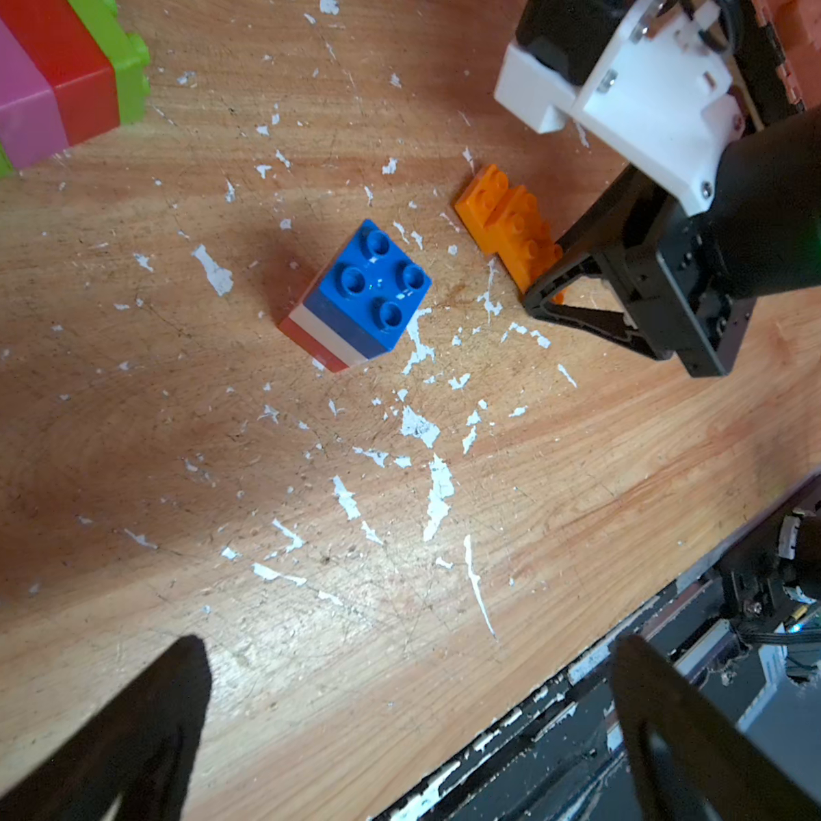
Can you tell me the distance from the gripper's fingers to the orange lego brick at pixel (x=489, y=186)? In mm, please.
Answer: 223 millimetres.
